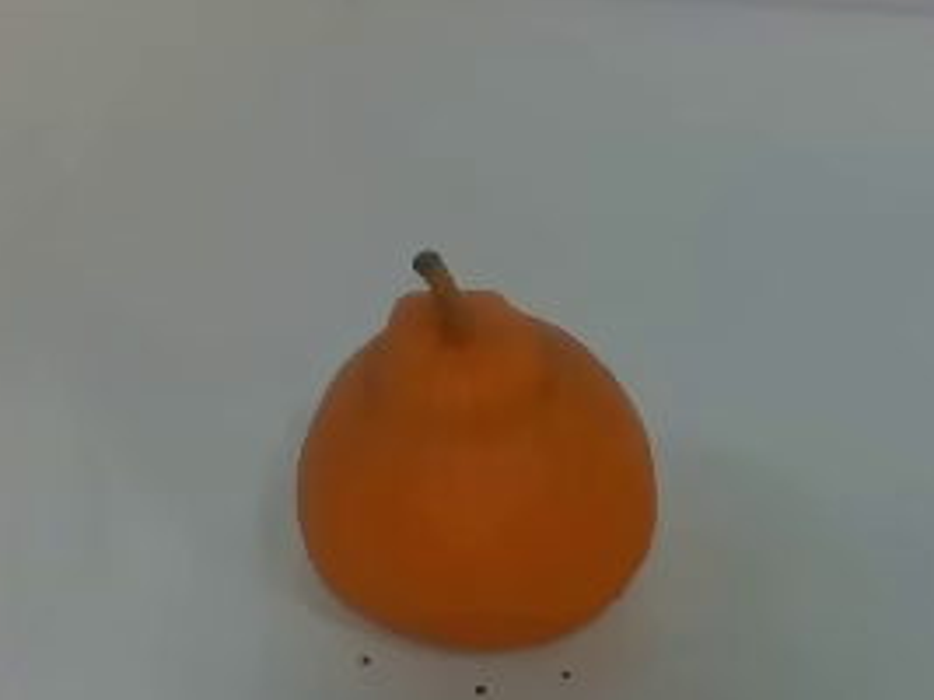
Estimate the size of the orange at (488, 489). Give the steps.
Real size ≈ 8.1 cm
Edge pixels: (327, 396), (635, 575)
Size in the image = √((635 − 327)² + (575 − 396)²) = 356 px
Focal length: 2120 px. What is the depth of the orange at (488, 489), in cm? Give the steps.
Depth = focal length × real size / size in the image = 2120 × 8.1 / 356 = 48.2 cm
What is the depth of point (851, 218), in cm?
62.3
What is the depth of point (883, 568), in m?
0.528
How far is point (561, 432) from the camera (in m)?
0.466
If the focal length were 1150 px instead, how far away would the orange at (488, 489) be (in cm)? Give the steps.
Depth = focal length × real size / size in the image = 1150 × 8.1 / 356 = 26.2 cm
